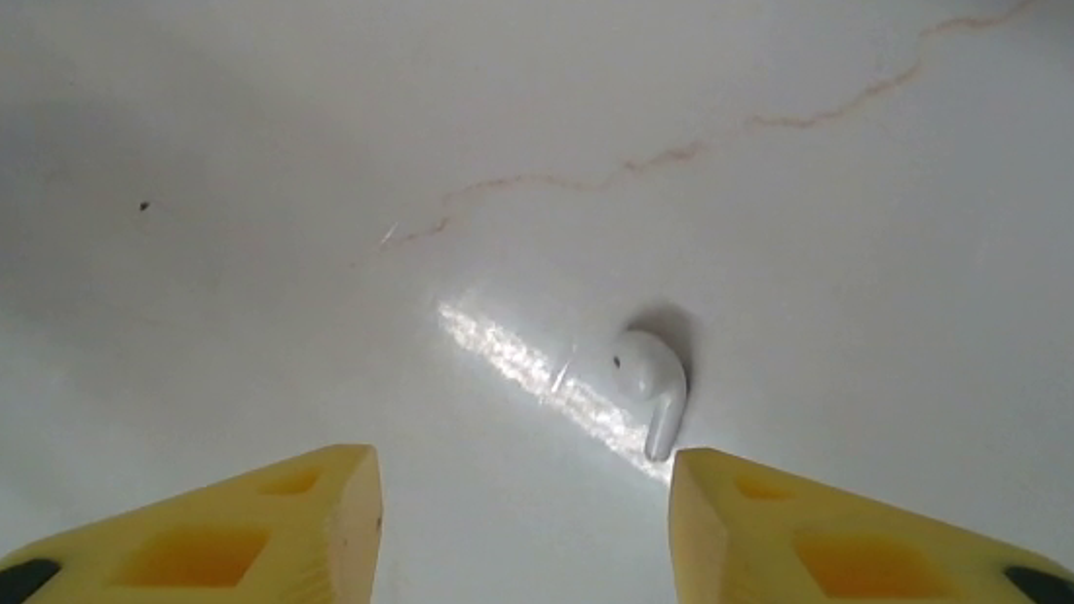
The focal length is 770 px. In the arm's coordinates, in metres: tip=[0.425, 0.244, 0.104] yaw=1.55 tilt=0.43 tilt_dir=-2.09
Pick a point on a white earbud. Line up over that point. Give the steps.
White earbud: at (650, 373)
Going straight down, the gripper lands at: (668, 261)
Error right in the picture ≈ -0.002 m
Error up in the picture ≈ -0.027 m
Picture right, in the arm's axes = (cos(yaw), sin(yaw)) = (cos(1.55), sin(1.55)) = (0.021, 1.000)
Picture up, in the arm's axes = (-sin(yaw), cos(yaw)) = (-1.000, 0.021)
Move = error right * picture right + error up * picture up = -0.002 * (0.021, 1.000) + (-0.027) * (-1.000, 0.021) = (0.027, -0.003) m
Target = tip + move = (0.425, 0.244) + (0.027, -0.003) = (0.452, 0.241) m
Distance to move = sqrt(0.027^2 + (-0.003)^2) = 0.027 m
Lined up before the move (within 0.02 m)? 0.027 >= 0.02, so no
